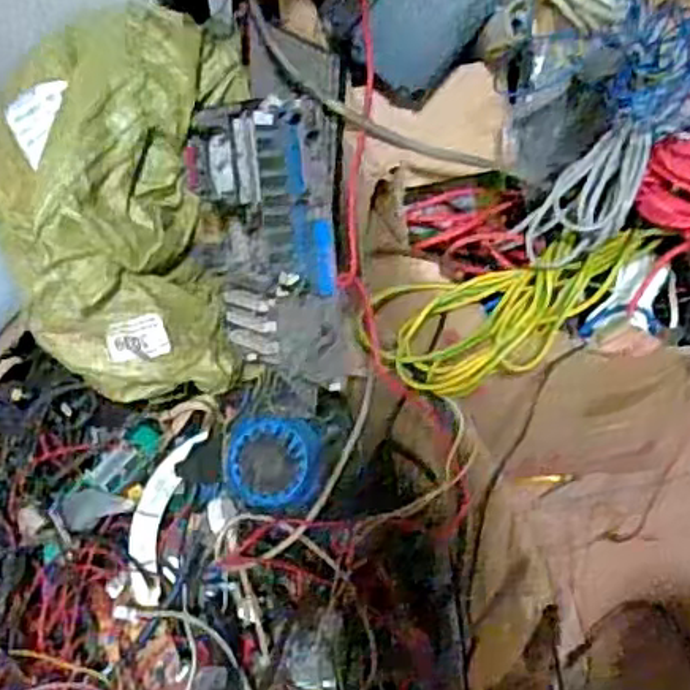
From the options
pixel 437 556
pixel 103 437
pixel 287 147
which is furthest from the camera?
pixel 103 437

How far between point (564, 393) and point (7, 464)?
0.545m

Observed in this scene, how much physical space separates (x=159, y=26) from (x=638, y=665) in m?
0.814

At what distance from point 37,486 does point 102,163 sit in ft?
1.055

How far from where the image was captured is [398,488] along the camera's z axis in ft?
2.738

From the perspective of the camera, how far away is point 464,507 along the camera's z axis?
763mm

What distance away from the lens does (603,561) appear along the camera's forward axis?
94.6cm

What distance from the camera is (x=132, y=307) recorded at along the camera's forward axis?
0.818 metres

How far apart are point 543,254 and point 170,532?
19.42 inches

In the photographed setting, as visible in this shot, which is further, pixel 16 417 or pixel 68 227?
pixel 16 417

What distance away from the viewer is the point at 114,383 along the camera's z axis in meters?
0.830

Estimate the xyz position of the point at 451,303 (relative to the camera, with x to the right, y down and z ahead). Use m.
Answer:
(0.090, -0.035, 0.745)

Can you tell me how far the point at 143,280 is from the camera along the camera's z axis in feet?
2.718

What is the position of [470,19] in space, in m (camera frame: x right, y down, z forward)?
(0.094, -0.243, 0.669)

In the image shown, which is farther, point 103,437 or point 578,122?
point 103,437

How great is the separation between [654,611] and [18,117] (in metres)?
0.810

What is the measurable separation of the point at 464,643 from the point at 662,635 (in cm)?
28.6

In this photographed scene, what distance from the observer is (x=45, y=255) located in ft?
2.487

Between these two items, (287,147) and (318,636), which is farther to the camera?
(318,636)

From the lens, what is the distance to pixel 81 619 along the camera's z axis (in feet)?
2.842

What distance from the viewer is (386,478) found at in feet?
2.760

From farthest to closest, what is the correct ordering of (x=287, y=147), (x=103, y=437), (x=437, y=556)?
1. (x=103, y=437)
2. (x=437, y=556)
3. (x=287, y=147)

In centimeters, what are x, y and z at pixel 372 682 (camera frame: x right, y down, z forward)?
(2.6, 31.8, 82.8)
